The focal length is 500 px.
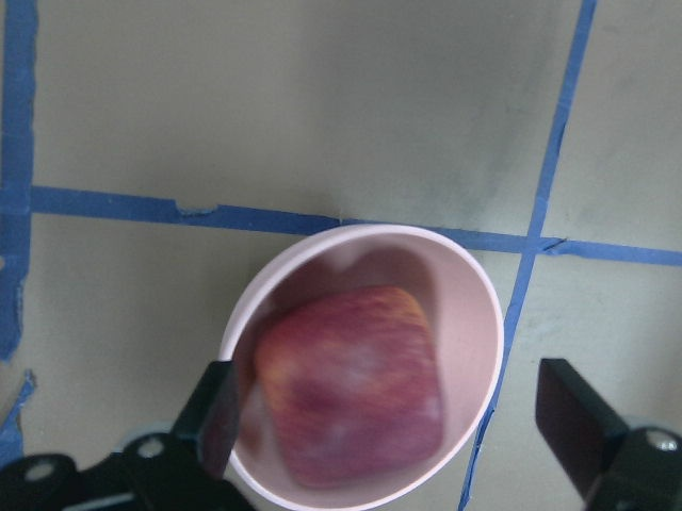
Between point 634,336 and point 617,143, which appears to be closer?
point 617,143

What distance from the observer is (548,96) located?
25.4 cm

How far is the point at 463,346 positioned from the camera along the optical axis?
0.217 meters

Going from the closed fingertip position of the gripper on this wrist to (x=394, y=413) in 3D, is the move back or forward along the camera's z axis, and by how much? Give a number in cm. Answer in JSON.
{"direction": "forward", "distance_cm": 2.9}

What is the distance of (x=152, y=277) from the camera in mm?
200

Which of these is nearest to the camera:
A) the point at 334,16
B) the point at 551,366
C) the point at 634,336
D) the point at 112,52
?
the point at 551,366

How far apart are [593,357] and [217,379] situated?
0.887ft

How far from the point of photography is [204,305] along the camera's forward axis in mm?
211

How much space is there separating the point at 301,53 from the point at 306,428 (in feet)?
0.478

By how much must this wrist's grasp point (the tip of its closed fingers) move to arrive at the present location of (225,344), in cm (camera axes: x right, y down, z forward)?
(-5.5, -0.7, 1.6)

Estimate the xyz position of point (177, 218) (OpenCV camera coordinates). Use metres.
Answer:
(-0.068, -0.014, 0.198)

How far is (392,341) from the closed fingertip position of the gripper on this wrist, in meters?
0.026

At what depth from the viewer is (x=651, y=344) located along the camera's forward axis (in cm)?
34.0

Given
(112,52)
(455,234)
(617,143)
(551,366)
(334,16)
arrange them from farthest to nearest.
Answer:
(617,143)
(455,234)
(334,16)
(112,52)
(551,366)

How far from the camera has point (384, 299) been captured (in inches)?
7.55

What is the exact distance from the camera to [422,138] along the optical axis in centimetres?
23.2

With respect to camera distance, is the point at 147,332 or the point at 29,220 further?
the point at 147,332

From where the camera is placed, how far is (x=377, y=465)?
7.64 inches

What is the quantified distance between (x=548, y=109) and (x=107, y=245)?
8.57 inches

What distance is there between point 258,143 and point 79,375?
4.62 inches

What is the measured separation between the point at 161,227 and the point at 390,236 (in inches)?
3.57

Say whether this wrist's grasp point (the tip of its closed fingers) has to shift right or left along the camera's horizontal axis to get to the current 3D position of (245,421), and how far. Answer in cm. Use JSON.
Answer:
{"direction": "left", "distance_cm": 5.1}

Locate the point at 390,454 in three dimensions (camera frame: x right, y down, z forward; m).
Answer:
(0.016, 0.078, 0.194)

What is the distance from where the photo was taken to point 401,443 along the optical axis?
194 mm

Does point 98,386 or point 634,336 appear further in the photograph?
point 634,336

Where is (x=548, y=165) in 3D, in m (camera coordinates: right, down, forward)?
(0.106, -0.047, 0.266)

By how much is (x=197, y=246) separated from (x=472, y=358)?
125 millimetres
